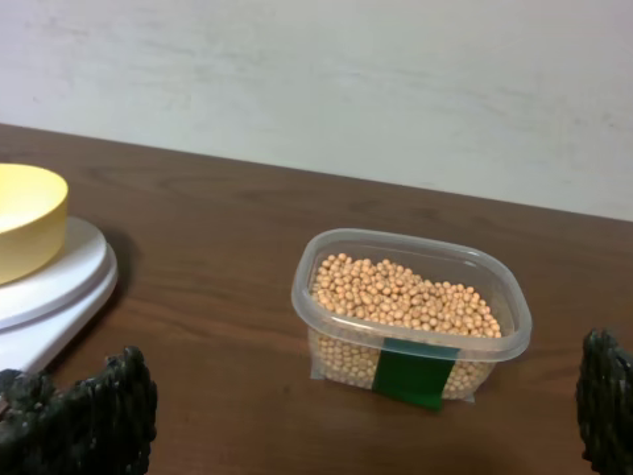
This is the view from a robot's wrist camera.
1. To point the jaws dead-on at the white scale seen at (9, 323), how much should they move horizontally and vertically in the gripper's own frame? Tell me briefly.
The gripper should go 22.0 centimeters left and 9.1 centimeters down.
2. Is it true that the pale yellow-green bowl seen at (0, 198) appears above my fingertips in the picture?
Yes.
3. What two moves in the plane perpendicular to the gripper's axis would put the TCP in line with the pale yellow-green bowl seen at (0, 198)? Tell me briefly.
Go 27.9 centimeters left and 4.0 centimeters down.
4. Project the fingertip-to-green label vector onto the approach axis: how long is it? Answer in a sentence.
In the gripper's forward direction, the gap from the tips to the green label measures 14.3 centimeters.
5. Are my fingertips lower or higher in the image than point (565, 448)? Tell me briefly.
The fingertips are higher in the image.
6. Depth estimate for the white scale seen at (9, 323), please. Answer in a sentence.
Seen from the camera, the white scale lies at a depth of 26.8 centimeters.
